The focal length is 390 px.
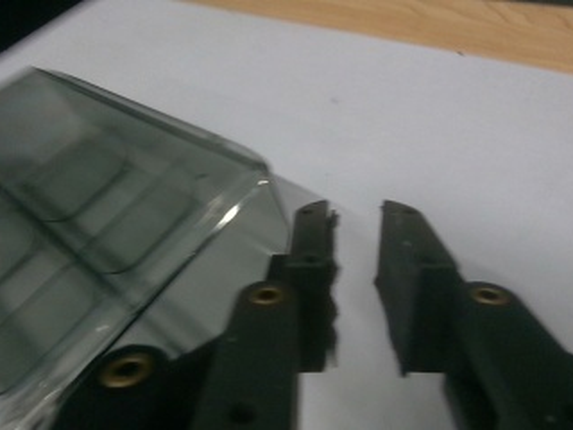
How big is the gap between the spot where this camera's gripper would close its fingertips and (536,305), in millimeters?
72

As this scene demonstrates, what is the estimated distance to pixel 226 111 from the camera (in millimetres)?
240

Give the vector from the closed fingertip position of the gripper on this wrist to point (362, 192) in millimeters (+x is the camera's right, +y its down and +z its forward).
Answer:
(17, -17, 62)

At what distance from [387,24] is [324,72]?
88 millimetres

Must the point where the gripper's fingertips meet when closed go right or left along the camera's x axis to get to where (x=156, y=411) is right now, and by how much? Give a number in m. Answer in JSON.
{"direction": "left", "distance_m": 0.035}

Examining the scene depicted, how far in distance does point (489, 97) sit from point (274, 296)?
171mm

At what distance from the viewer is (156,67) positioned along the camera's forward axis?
0.299m

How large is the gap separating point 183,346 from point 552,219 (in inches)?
5.75

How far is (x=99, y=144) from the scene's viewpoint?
0.834 feet

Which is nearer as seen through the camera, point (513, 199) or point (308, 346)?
point (308, 346)

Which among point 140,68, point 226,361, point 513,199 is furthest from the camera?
point 140,68

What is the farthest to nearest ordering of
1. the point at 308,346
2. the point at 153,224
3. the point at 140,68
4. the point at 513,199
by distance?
1. the point at 140,68
2. the point at 153,224
3. the point at 513,199
4. the point at 308,346

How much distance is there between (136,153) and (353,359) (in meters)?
0.177

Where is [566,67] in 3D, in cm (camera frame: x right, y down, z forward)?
(16.0, -8.4, 20.8)

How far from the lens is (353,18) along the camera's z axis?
0.302 metres

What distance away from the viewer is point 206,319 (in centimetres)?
15.6

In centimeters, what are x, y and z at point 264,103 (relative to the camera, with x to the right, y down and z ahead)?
(-1.3, -6.7, 23.5)

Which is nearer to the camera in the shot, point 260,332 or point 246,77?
point 260,332

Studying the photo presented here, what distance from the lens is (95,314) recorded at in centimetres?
17.4

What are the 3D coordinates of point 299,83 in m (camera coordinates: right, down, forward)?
(0.009, -0.081, 0.238)

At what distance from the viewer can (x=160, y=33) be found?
0.334 meters

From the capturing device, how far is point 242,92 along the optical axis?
248 mm

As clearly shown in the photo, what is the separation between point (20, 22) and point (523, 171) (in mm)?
528

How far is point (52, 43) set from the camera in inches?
15.05

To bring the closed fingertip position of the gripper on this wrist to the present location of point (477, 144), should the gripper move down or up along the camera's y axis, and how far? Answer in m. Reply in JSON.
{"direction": "up", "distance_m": 0.039}

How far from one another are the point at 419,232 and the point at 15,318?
188 mm

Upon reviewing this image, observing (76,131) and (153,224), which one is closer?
(153,224)
